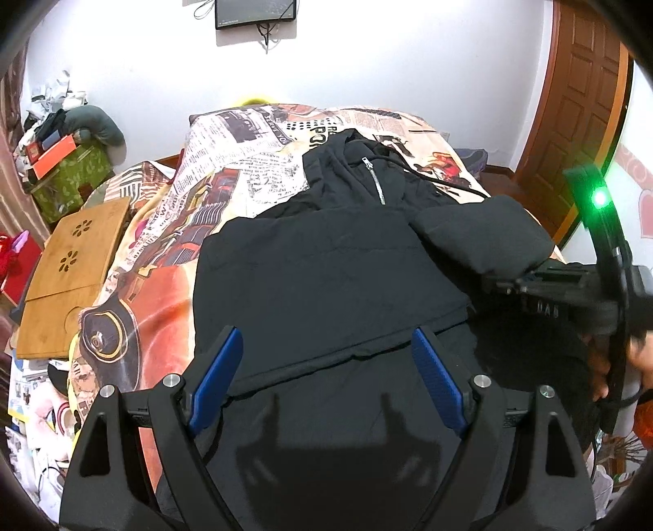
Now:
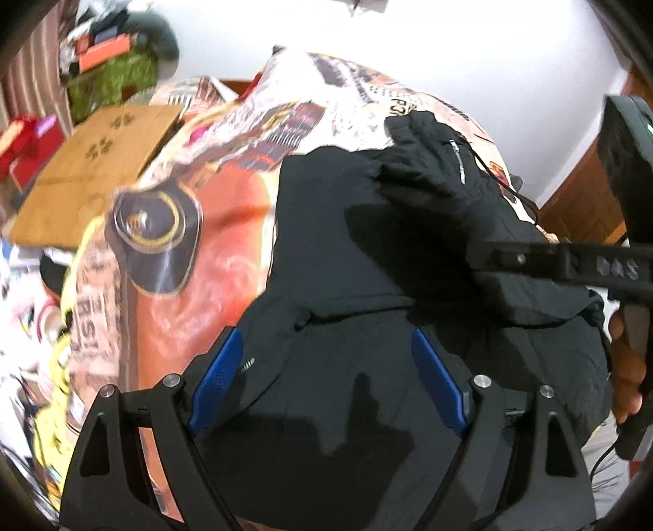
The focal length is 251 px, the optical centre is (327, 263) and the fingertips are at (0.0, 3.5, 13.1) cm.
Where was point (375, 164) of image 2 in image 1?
[279, 221]
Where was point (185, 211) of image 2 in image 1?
[124, 325]
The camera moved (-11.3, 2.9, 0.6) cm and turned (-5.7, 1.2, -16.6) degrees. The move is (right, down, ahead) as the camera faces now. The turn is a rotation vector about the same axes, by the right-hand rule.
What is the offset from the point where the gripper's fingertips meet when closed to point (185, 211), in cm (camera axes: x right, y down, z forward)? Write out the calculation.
In image 1: (124, 325)
Lens distortion: too large to triangulate
Estimated depth ≈ 20.8 cm
Right of the camera ≈ -13.6 cm
Down from the camera ≈ -5.0 cm
Offset = (right, down, depth) - fingertips = (-13.6, -5.0, 20.8) - (0.0, 3.5, 13.1) = (-13.6, -8.5, 7.7) cm
Would closing now pinch that exact spot? no
